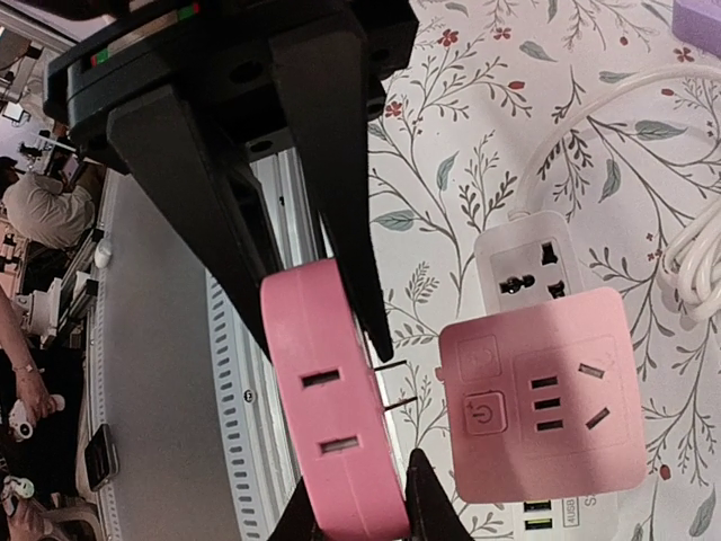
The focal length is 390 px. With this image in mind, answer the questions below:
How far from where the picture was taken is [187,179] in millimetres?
73

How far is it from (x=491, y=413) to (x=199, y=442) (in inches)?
12.41

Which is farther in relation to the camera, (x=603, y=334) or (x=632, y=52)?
(x=632, y=52)

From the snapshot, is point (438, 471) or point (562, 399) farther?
point (438, 471)

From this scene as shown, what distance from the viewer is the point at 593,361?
9.1cm

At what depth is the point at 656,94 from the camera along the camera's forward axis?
16.5 cm

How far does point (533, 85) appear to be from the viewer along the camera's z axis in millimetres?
214

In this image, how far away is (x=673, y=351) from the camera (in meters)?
0.140

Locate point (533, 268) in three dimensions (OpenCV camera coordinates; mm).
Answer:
(79, 0, 165)

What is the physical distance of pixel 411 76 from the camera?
27.6 cm

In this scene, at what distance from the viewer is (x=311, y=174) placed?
7.7cm

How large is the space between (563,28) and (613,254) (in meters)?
0.166

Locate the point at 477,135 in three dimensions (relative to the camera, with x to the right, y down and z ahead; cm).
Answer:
(7.4, -8.5, 23.1)

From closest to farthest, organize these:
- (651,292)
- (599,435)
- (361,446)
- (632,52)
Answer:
(361,446)
(599,435)
(651,292)
(632,52)

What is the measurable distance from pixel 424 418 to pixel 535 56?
24.5cm

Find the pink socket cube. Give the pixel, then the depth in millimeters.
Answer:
[546, 457], 92 millimeters

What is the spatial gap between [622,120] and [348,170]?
194 mm

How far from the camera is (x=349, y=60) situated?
7.1 centimetres
